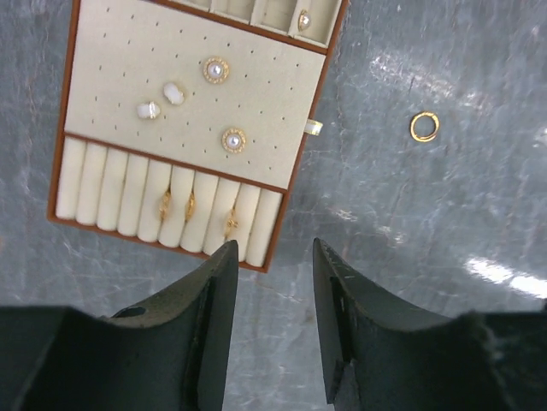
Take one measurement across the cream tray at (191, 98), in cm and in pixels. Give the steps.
Actual size ≈ 15.3 cm
Opposite edges: (64, 86), (305, 136)
Apparent size = √((305 - 64)² + (136 - 86)²) = 246 px
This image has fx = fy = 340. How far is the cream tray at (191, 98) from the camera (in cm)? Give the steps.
Depth = focal length · actual size / apparent size = 340 · 15.3 / 246 = 21.1 cm
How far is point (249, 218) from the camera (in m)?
0.232
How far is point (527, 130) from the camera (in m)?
0.246
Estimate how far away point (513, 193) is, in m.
0.258
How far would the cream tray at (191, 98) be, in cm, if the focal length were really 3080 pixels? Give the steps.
Depth = focal length · actual size / apparent size = 3080 · 15.3 / 246 = 191.6 cm
